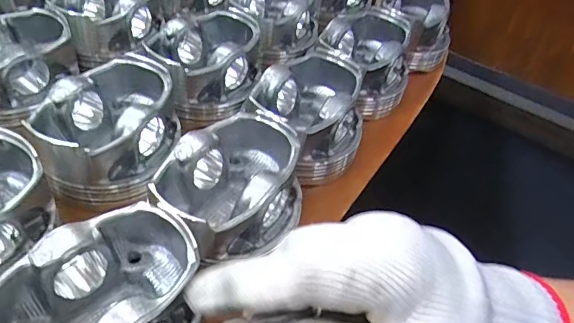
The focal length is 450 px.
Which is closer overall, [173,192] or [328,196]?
[173,192]

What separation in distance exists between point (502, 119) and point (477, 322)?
45.4cm

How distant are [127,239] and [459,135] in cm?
52.9

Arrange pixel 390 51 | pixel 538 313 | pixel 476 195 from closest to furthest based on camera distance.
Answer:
1. pixel 538 313
2. pixel 390 51
3. pixel 476 195

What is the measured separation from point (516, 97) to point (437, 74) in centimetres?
22.3

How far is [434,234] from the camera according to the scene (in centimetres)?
21.6

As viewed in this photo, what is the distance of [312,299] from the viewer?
0.16m

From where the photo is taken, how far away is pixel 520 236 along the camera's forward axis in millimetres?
633

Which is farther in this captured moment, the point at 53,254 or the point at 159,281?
the point at 159,281

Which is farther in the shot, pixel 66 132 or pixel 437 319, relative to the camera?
pixel 66 132

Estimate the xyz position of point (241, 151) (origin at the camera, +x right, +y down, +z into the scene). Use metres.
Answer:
(-0.026, -0.006, 0.263)

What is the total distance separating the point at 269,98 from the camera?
281 mm

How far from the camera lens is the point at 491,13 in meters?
1.11

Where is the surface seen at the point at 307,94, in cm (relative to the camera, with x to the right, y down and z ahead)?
(1.4, -4.7, 31.5)

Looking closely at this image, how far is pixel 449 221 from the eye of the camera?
695mm

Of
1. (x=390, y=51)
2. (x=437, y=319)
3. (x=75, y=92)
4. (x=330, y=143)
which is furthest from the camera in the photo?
(x=390, y=51)

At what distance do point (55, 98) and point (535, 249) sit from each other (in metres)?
0.63

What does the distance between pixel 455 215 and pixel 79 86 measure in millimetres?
589

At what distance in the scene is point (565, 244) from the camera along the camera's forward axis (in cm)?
59.7

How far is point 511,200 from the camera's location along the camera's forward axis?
0.62 meters

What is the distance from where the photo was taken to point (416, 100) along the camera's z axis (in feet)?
1.19

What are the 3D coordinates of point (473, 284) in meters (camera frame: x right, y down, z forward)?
(0.077, 0.051, 0.185)

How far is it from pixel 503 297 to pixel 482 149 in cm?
45.9
